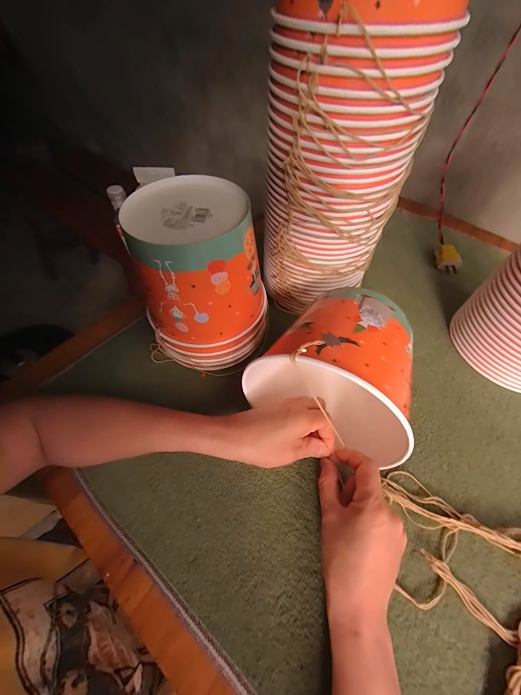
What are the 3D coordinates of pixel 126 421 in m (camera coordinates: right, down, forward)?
(-0.138, 0.076, 0.281)

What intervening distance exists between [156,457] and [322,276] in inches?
12.38

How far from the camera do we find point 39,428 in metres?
0.261

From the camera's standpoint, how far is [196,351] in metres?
0.350

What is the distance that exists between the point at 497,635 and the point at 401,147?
45.1cm

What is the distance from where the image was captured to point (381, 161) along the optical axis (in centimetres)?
26.5

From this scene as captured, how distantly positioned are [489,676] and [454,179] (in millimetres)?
750

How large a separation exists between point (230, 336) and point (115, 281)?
4.820 feet

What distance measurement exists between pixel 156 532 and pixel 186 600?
6.4 centimetres

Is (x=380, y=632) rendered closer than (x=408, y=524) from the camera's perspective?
Yes

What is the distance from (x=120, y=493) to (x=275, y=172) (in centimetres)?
39.6

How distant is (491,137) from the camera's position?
1.675 ft

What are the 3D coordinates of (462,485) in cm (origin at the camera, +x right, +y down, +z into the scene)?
(22.8, 15.5, 30.6)

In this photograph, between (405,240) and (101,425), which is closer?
(101,425)

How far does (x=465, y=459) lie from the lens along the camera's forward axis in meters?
0.322

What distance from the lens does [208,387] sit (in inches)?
14.95

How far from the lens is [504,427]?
34.5cm

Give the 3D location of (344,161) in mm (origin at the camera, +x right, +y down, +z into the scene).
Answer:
(81, -179, 262)

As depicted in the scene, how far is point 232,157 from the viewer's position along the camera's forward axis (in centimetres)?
100.7

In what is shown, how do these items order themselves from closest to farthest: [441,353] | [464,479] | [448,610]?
[448,610] < [464,479] < [441,353]

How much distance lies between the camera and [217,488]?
303 mm

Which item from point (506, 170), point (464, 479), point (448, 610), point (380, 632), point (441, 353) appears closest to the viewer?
point (380, 632)

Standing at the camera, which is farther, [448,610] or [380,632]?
[448,610]
